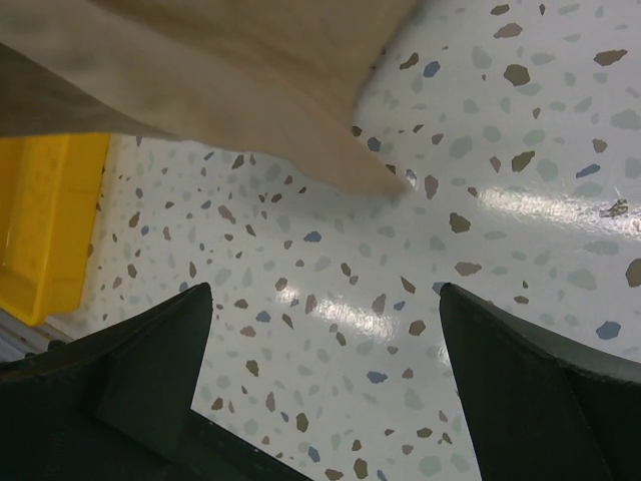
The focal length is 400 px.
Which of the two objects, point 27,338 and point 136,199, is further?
point 27,338

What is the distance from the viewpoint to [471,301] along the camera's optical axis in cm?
12.1

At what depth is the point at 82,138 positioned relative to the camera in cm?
50.4

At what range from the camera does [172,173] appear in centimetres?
48.6

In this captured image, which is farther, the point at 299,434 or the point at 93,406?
the point at 299,434

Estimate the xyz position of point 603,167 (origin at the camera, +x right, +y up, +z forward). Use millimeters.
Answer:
(202, 58, 286)

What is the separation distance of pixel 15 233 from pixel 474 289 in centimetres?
72.1

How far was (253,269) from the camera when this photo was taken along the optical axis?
42.6 centimetres

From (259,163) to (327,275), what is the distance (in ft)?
0.471

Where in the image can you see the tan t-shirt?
(231,81)

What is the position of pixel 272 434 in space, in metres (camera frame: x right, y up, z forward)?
(-0.058, -0.196, 0.410)

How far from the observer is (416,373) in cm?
34.5

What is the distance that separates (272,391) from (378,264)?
0.580 ft

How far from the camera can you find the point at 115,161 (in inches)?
21.14

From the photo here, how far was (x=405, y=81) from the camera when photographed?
14.03 inches

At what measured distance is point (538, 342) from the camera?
89 mm

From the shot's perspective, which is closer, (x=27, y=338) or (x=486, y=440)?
(x=486, y=440)

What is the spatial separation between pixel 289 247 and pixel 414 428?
0.206m
